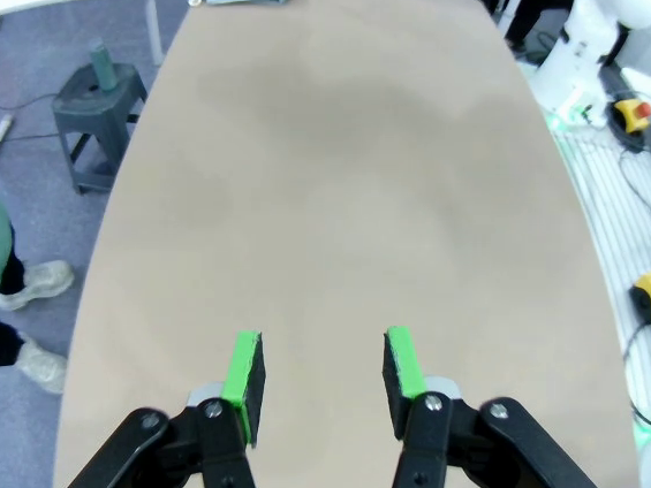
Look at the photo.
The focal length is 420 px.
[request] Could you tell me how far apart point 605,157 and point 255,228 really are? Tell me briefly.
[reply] The vector from point 605,157 to point 255,228 has a length of 815 millimetres.
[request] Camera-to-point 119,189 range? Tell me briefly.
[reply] The z-distance from the camera to point 119,189 is 434 millimetres.
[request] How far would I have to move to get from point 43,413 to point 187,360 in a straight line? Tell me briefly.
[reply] Point 43,413 and point 187,360 sit about 1113 millimetres from each other.
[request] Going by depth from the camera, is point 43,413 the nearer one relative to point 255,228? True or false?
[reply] false
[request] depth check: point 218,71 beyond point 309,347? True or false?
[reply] true
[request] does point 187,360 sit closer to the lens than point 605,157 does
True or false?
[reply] true
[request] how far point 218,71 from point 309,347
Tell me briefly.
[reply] The distance of point 218,71 from point 309,347 is about 409 millimetres.
